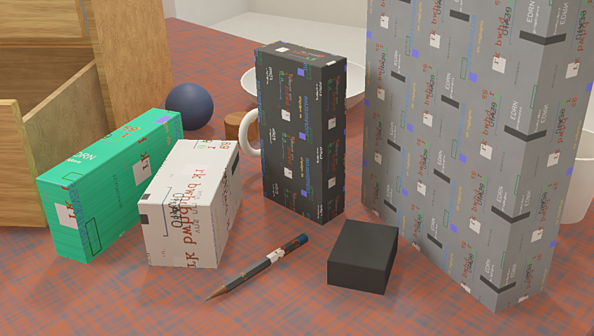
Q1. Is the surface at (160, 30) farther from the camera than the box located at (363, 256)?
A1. Yes.

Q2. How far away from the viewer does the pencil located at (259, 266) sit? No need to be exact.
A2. 53 cm.

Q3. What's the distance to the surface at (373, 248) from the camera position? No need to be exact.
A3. 51 cm.

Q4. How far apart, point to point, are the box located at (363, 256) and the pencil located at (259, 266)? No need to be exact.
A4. 10 cm.

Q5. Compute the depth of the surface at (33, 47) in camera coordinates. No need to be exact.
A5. 77 cm.

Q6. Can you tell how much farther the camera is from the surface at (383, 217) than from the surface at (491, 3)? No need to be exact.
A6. 20 cm.

